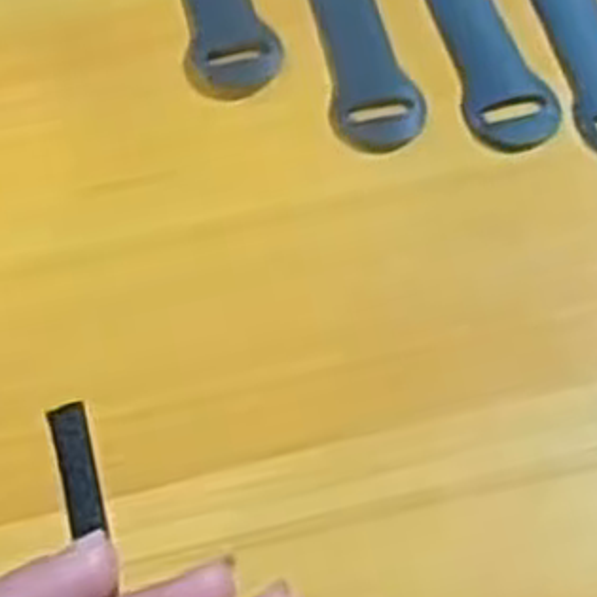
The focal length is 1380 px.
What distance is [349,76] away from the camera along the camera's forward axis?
1.405 ft

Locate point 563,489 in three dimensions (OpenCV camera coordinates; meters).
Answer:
(0.069, 0.050, 0.383)

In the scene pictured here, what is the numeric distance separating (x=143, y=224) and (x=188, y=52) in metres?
0.064

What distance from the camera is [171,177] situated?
0.410 m

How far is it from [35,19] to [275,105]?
3.36 inches

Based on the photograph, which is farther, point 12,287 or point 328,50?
point 328,50

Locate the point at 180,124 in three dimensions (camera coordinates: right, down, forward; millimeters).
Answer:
(-36, -53, 418)

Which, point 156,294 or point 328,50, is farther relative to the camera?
point 328,50

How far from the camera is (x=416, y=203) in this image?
1.342 feet

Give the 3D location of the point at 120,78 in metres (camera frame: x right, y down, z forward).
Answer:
(-0.055, -0.069, 0.426)

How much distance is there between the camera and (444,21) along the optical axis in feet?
1.450

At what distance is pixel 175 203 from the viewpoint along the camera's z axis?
15.96 inches

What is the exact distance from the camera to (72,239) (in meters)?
0.399

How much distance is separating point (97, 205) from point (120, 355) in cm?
4.9

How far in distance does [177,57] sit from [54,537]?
0.516ft

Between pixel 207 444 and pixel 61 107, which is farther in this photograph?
pixel 61 107

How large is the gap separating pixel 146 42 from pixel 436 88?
92 mm

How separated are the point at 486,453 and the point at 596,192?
86 millimetres

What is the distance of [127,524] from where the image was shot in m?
0.364

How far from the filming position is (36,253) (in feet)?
1.301

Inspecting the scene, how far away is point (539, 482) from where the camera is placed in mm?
384
